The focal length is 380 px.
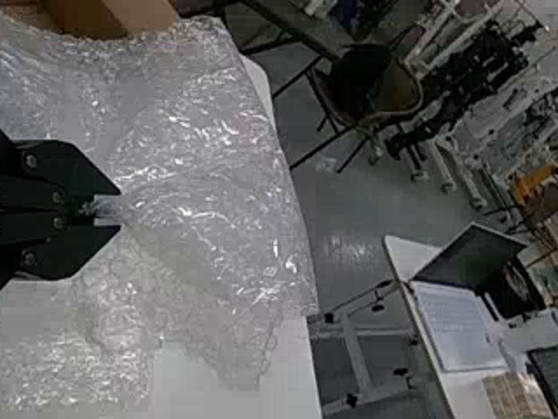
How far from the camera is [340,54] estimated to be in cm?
159.7

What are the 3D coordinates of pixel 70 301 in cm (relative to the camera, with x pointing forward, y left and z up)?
(36.6, 20.5, -9.0)

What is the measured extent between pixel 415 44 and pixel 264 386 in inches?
146.59

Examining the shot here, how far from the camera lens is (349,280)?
7.058 ft

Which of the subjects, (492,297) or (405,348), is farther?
(405,348)

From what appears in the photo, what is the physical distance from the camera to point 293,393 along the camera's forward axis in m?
0.507

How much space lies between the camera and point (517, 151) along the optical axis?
15.273 ft

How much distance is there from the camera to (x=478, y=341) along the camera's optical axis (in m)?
1.104

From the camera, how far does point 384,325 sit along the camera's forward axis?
2053mm

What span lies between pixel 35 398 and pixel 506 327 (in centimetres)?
140.9

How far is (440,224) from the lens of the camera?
10.852ft

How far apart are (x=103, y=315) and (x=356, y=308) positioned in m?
0.963

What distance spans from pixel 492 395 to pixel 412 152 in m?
2.857

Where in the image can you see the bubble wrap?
(203,184)

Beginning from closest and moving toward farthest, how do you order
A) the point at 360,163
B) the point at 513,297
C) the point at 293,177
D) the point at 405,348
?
the point at 513,297 → the point at 405,348 → the point at 293,177 → the point at 360,163

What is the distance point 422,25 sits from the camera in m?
3.301

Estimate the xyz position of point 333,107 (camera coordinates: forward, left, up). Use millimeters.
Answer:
(2059, -296, 555)

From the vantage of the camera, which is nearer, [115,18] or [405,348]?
[115,18]
